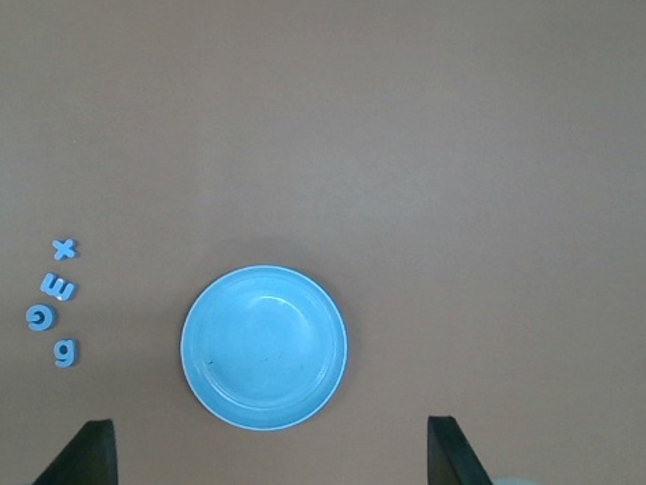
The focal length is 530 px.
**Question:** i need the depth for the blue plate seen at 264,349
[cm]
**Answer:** Roughly 65.1 centimeters.

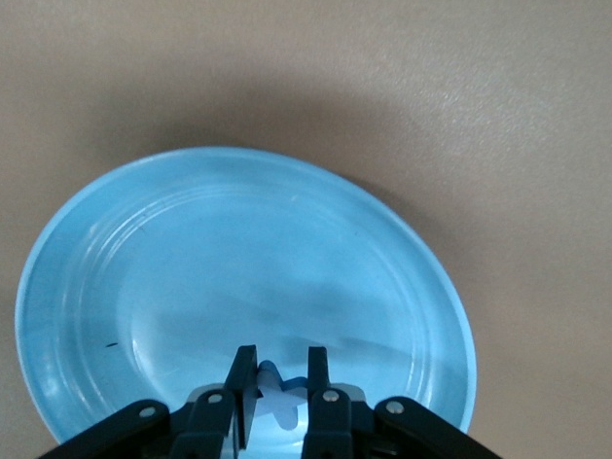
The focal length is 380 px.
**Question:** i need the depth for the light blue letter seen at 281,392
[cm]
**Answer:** Roughly 15.3 centimeters.

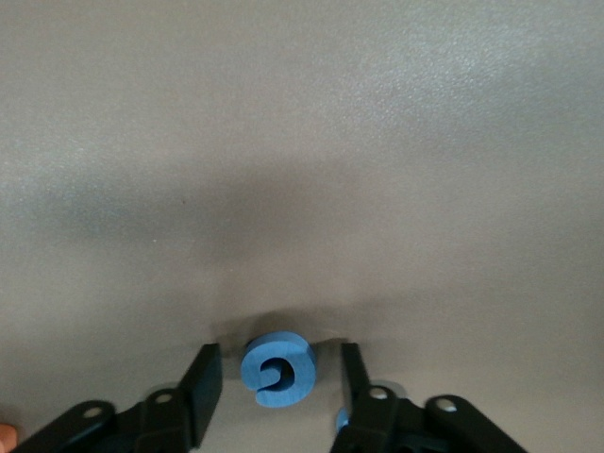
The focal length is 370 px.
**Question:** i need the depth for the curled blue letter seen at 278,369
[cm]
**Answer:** Roughly 15.8 centimeters.

